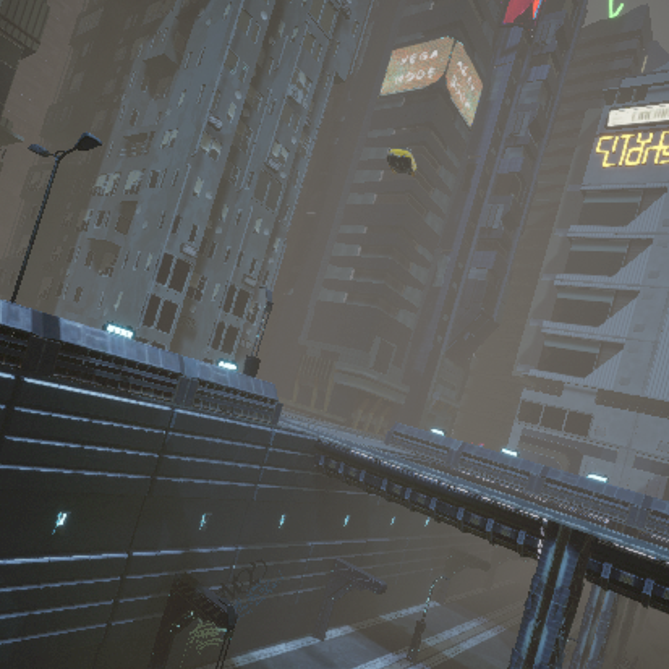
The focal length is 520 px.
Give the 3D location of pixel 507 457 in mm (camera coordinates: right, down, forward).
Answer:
(12187, 8862, 36459)

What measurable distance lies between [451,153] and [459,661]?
5379cm

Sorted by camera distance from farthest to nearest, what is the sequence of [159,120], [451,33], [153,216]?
[451,33] → [159,120] → [153,216]

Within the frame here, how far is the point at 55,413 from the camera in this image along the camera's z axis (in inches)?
662

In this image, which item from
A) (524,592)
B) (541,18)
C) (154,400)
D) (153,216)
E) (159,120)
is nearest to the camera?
(154,400)

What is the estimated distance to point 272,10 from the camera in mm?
41631

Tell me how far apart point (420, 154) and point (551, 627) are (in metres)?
51.7

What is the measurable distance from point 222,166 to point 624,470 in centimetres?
4883

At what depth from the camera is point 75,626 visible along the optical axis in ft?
59.6

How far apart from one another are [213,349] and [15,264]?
20351mm

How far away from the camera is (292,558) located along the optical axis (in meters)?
27.6

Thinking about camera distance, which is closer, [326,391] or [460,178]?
[326,391]

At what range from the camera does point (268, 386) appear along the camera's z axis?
25626mm

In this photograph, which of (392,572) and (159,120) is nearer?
(392,572)

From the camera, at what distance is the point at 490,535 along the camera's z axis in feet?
70.5

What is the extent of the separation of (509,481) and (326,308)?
31.7 metres

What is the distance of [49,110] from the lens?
160ft

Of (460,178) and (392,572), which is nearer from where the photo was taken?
(392,572)

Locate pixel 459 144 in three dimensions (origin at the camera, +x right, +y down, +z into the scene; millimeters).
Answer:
(14862, -22431, 65611)

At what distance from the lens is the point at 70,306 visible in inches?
1606

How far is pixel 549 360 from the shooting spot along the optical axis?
204ft

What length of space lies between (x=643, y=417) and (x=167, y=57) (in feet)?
182

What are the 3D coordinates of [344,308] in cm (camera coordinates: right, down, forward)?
(98, -266, 5968)
